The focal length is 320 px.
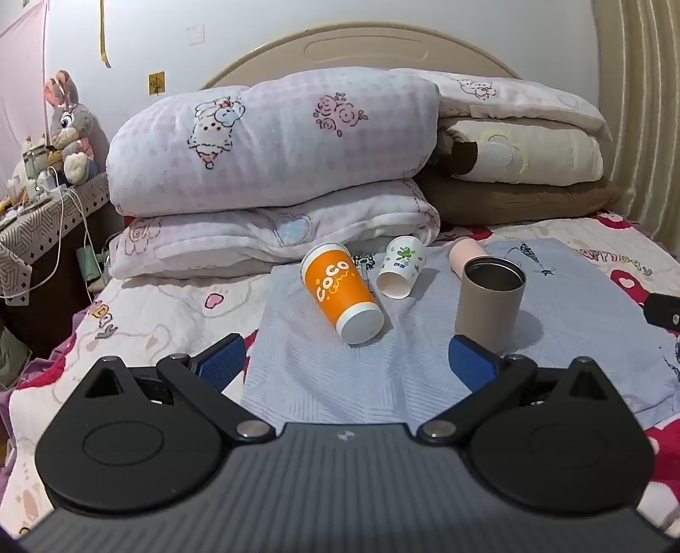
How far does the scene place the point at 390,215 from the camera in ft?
1.772

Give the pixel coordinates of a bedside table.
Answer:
[47,213]

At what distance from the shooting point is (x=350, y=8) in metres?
0.813

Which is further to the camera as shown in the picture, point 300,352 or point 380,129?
point 380,129

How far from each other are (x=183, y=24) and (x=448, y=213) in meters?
1.118

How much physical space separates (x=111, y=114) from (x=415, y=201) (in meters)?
1.239

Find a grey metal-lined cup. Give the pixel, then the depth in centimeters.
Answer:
(489, 302), 30.2 centimeters

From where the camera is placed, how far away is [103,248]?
101.3 centimetres

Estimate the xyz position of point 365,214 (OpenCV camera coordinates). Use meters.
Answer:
(0.036, -0.085, 0.539)

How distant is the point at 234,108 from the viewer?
0.463 meters

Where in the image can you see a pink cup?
(466, 253)

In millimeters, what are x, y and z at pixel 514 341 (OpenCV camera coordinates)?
(219, 100, 358)

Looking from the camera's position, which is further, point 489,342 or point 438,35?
point 438,35

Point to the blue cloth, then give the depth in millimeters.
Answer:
(340, 383), 337 millimeters

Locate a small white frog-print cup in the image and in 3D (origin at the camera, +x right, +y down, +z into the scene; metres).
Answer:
(400, 266), at (0.080, 0.004, 0.444)

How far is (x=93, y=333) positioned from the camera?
41.0 cm

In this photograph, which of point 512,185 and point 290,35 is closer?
point 512,185

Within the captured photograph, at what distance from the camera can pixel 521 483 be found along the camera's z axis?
0.130 ft

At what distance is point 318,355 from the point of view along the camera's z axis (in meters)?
0.378

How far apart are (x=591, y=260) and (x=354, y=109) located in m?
0.587

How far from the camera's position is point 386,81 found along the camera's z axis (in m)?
0.479

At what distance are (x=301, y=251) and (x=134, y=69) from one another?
1080 millimetres
